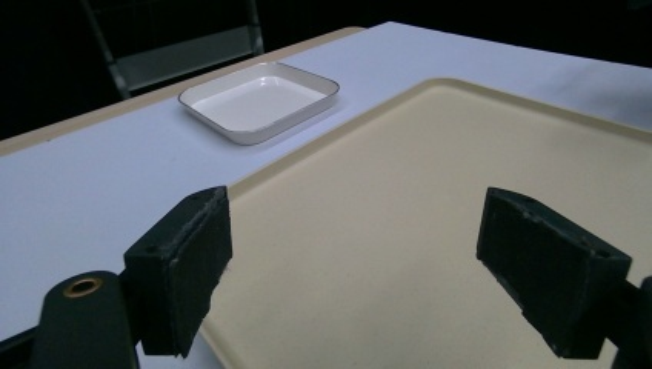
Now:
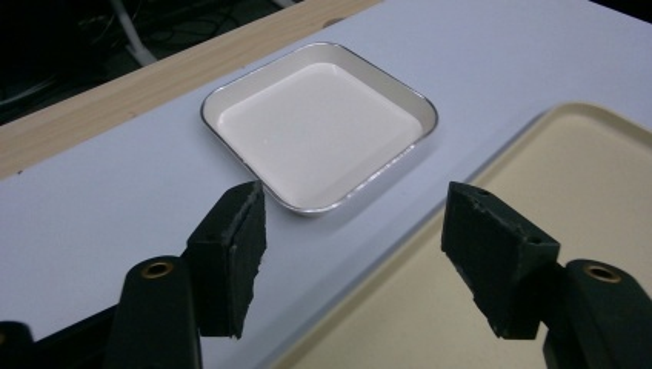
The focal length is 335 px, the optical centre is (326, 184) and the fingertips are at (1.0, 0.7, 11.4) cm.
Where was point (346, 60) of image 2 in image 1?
[283, 72]
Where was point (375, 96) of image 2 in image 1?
[301, 88]
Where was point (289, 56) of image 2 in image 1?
[243, 71]
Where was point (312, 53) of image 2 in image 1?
[260, 70]
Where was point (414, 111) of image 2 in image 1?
[324, 90]
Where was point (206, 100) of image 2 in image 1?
[182, 93]
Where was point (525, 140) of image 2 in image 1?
[398, 97]
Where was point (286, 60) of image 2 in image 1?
[240, 74]
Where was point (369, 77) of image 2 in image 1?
[297, 78]
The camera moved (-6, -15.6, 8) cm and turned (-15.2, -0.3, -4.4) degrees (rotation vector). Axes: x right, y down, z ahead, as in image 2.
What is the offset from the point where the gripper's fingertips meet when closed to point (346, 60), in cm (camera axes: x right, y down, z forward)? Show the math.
Match in image 1: (283, 72)
Lens distortion: small
With the camera's turn undone = (283, 72) rotated by (15.2, 0.3, 4.4) degrees = (293, -43)
Parallax in y = -43 - 60 = -103 px
Pixels from centre = -43 - 184 = -227 px
Depth = (focal length · move down - pixels from centre · move ahead) / parallax = (335 · (-15.6) - (-227) · 8) / (-103) = (-5226 - (-1816)) / (-103) = -3410 / (-103) = 33.1 cm
Right of the camera = (x - centre x) · depth / focal length = (346 - 326) · 33.1 / 335 = 2.0 cm
Down from the camera = (y - centre y) · depth / focal length = (60 - 184) · 33.1 / 335 = -12.3 cm
Offset = (right, down, depth) - fingertips = (2.0, -12.3, 33.1) - (1.0, 0.7, 11.4) = (1.0, -13.0, 21.7) cm
Would closing now pinch that exact spot? no
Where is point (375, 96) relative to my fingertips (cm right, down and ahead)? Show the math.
Match in image 1: (301, 88)
Lens distortion: small
With the camera's turn undone = (301, 88) rotated by (15.2, 0.3, 4.4) degrees = (312, -21)
Parallax in y = -21 - 96 = -117 px
Pixels from centre = -21 - 184 = -205 px
Depth = (focal length · move down - pixels from centre · move ahead) / parallax = (335 · (-15.6) - (-205) · 8) / (-117) = (-5226 - (-1640)) / (-117) = -3586 / (-117) = 30.6 cm
Right of the camera ≈ 4.6 cm
Down from the camera ≈ -8.2 cm
Offset = (right, down, depth) - fingertips = (4.6, -8.2, 30.6) - (1.0, 0.7, 11.4) = (3.6, -8.9, 19.2) cm
Would closing now pinch that exact spot? no
